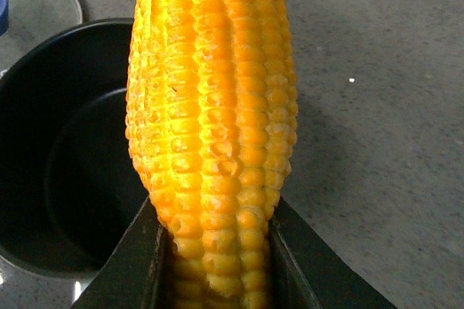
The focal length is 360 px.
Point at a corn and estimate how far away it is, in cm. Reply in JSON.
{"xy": [212, 95], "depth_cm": 7.8}
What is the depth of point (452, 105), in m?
0.276
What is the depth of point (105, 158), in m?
0.296
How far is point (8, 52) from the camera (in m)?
0.376
